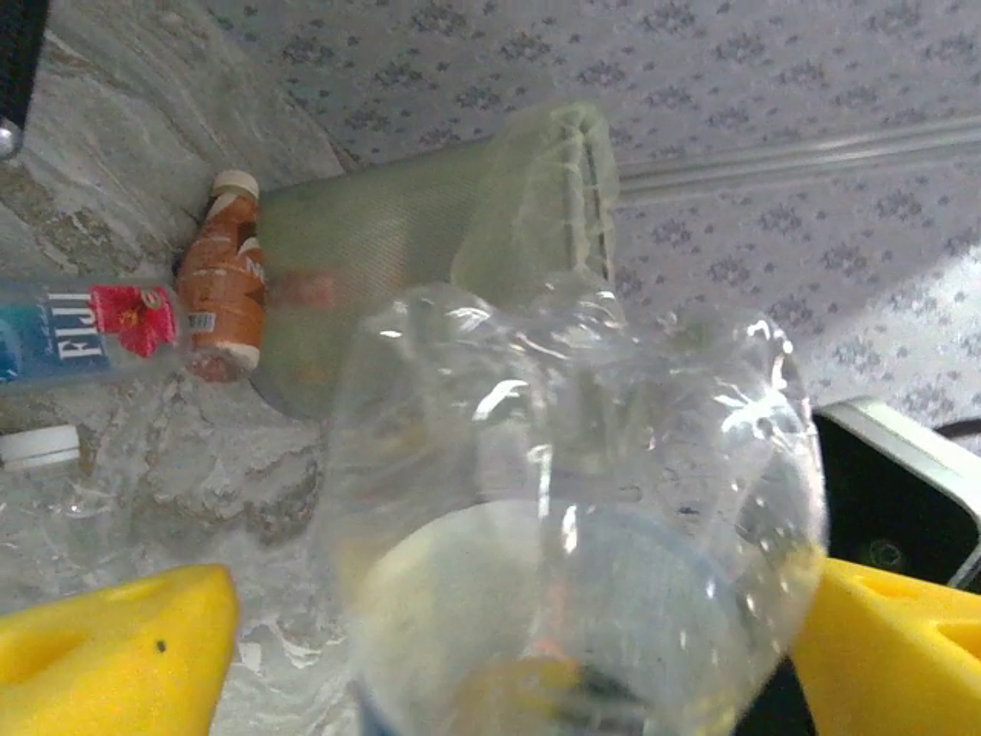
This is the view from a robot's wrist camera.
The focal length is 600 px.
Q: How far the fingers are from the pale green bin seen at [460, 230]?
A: The pale green bin lies roughly 0.35m from the fingertips.
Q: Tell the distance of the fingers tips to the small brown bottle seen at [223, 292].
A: The straight-line distance between the gripper tips and the small brown bottle seen at [223, 292] is 0.37m.
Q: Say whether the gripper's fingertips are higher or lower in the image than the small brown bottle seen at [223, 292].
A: The gripper's fingertips are lower in the image.
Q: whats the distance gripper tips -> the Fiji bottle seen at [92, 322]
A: The Euclidean distance from the gripper fingertips to the Fiji bottle seen at [92, 322] is 0.30m.
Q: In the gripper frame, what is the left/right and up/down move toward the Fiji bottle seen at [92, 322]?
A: The alignment correction needed for the Fiji bottle seen at [92, 322] in the gripper frame is 0.21m left and 0.04m down.
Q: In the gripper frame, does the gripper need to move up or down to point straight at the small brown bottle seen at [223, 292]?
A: For pointing at the small brown bottle seen at [223, 292], the required vertical shift in the gripper's frame is down.
